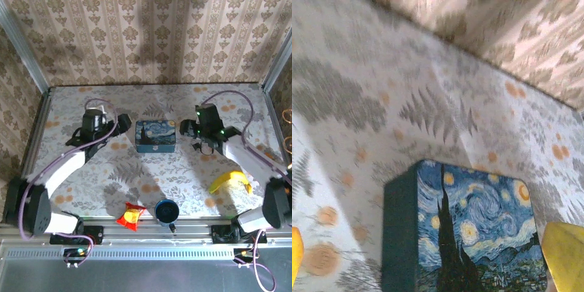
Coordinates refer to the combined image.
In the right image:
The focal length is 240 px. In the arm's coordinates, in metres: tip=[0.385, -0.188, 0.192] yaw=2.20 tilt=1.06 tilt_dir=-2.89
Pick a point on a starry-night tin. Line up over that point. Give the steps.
Starry-night tin: at (477, 229)
Going straight down, the gripper lands at: (319, 261)
Error right in the picture: about 0.130 m
Error up in the picture: about 0.029 m
Picture right, in the arm's axes = (cos(yaw), sin(yaw)) = (cos(2.20), sin(2.20)) = (-0.589, 0.808)
Picture up, in the arm's axes = (-sin(yaw), cos(yaw)) = (-0.808, -0.589)
Move = error right * picture right + error up * picture up = 0.130 * (-0.589, 0.808) + 0.029 * (-0.808, -0.589) = (-0.100, 0.088) m
Goal = tip + move = (0.385, -0.188) + (-0.100, 0.088) = (0.285, -0.100) m
Distance to move = sqrt((-0.100)^2 + 0.088^2) = 0.133 m
Lined up before moving (within 0.02 m)? 0.133 >= 0.02, so no
